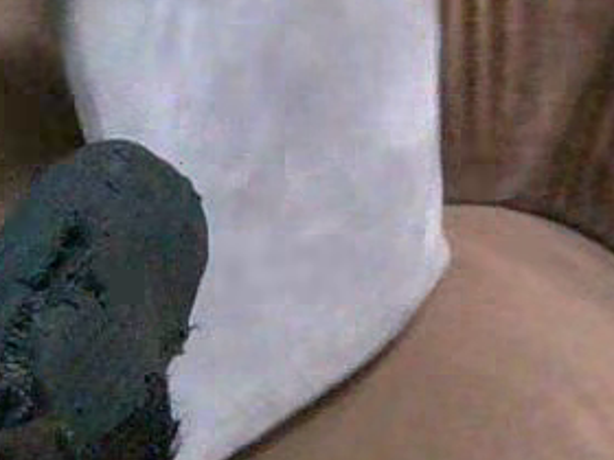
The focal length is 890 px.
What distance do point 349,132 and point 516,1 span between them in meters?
0.262

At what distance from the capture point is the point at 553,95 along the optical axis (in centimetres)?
71.9

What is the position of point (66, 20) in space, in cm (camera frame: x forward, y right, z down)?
(41.8, -10.9, -9.6)

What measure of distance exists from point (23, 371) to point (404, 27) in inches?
17.55

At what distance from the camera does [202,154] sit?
464mm

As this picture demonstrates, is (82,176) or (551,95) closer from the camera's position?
(82,176)

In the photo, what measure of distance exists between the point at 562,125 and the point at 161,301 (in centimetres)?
68.9

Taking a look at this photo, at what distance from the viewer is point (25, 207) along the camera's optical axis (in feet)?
0.269

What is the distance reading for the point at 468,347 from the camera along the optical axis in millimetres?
647

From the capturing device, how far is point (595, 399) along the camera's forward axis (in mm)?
625

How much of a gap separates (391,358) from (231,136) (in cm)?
23.5

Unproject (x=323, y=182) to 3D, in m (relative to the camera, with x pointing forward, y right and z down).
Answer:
(0.513, 0.010, -0.027)

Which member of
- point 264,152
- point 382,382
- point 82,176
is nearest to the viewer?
point 82,176

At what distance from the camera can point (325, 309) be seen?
1.828 ft

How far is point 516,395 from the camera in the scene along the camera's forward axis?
618 millimetres

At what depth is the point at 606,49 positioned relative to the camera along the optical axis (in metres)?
0.692

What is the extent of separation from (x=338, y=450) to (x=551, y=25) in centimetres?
36.7

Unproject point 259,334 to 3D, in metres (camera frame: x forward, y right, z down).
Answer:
(0.535, -0.026, 0.059)

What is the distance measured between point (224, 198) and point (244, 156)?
2.4cm

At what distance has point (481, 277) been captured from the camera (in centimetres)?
71.0

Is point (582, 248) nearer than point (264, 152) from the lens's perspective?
No

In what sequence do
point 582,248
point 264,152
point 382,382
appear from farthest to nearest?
point 582,248, point 382,382, point 264,152
